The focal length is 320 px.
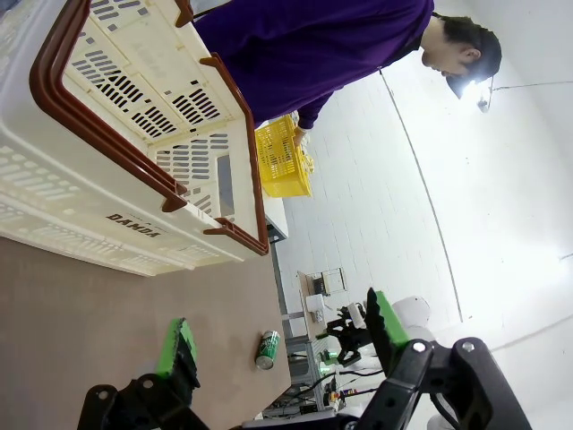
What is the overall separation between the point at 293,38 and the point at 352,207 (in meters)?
3.622

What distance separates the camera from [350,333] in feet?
2.855

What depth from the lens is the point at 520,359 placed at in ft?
9.946

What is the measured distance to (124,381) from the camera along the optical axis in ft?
1.142

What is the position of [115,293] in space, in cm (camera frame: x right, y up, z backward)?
(-23.9, -8.4, -37.9)

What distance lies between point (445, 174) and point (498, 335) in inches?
84.95

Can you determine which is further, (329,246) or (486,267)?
(329,246)

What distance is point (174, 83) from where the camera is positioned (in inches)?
16.46

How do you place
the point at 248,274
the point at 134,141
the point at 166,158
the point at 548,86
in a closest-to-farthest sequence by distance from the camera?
the point at 134,141, the point at 166,158, the point at 248,274, the point at 548,86

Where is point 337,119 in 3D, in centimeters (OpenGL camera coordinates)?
(64.2, 166.4, -462.0)

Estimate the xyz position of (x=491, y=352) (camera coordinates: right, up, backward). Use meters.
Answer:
(2.390, -1.473, -3.206)

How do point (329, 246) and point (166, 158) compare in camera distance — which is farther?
point (329, 246)

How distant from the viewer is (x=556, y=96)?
3.085 m

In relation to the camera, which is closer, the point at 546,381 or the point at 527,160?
the point at 546,381

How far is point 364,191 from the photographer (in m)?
4.258

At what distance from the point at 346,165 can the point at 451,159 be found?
4.826ft

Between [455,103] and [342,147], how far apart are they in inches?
70.51

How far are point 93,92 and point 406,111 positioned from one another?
4556 mm

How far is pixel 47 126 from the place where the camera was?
0.389ft

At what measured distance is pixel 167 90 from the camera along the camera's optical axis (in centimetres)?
43.0

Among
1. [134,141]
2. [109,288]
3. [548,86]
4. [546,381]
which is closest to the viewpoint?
[109,288]

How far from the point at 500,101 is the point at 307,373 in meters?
4.292

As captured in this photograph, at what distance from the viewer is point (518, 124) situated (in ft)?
11.565
